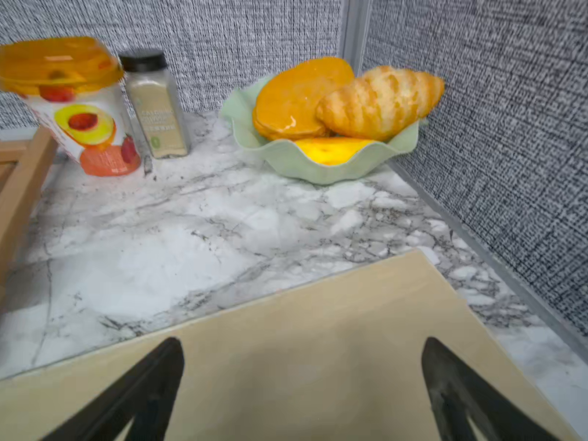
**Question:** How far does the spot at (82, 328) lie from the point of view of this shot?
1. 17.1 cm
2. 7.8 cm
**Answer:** 1

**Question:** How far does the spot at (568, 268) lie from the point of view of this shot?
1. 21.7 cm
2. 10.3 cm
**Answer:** 1

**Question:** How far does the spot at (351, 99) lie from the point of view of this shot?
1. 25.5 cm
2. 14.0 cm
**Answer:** 1

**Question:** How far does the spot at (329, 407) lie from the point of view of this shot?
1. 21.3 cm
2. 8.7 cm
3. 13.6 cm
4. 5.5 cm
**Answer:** 3

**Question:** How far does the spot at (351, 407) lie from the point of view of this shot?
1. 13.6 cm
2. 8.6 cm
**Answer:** 1

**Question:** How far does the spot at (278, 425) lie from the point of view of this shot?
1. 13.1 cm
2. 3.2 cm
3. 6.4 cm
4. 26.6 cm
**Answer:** 1

